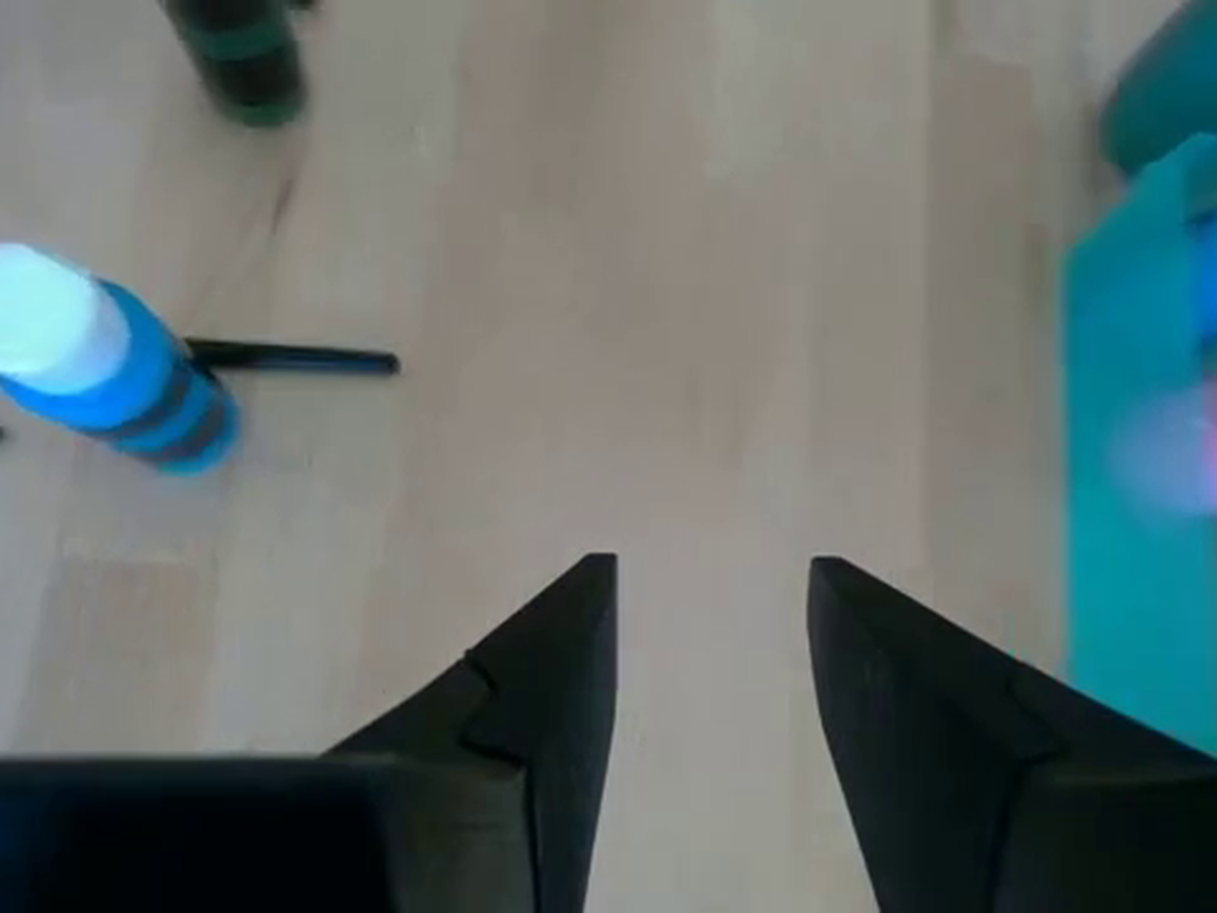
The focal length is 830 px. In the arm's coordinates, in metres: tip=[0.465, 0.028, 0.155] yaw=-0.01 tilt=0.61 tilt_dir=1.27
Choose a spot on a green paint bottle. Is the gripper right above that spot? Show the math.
Green paint bottle: pixel (257, 72)
Going straight down, the gripper lands at: (576, 620)
Error right in the picture ~ -0.107 m
Error up in the picture ~ 0.165 m
Picture right, in the arm's axes = (cos(yaw), sin(yaw)) = (cos(-0.01), sin(-0.01)) = (1.000, -0.010)
Picture up, in the arm's axes = (-sin(yaw), cos(yaw)) = (0.010, 1.000)
Move = error right * picture right + error up * picture up = -0.107 * (1.000, -0.010) + 0.165 * (0.010, 1.000) = (-0.105, 0.166) m
New position = tip + move = (0.465, 0.028) + (-0.105, 0.166) = (0.360, 0.194) m
Length of the move = sqrt((-0.105)**2 + 0.166**2) = 0.196 m
Lined up (within 0.02 m)? 0.196 >= 0.02, so no
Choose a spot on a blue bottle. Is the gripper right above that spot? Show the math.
Blue bottle: pixel (87, 363)
Going straight down, the gripper lands at: (576, 620)
Error right in the picture ~ -0.113 m
Error up in the picture ~ 0.049 m
Picture right, in the arm's axes = (cos(yaw), sin(yaw)) = (cos(-0.01), sin(-0.01)) = (1.000, -0.010)
Picture up, in the arm's axes = (-sin(yaw), cos(yaw)) = (0.010, 1.000)
Move = error right * picture right + error up * picture up = -0.113 * (1.000, -0.010) + 0.049 * (0.010, 1.000) = (-0.113, 0.050) m
New position = tip + move = (0.465, 0.028) + (-0.113, 0.050) = (0.352, 0.078) m
Length of the move = sqrt((-0.113)**2 + 0.050**2) = 0.124 m
Lined up (within 0.02 m)? 0.124 >= 0.02, so no
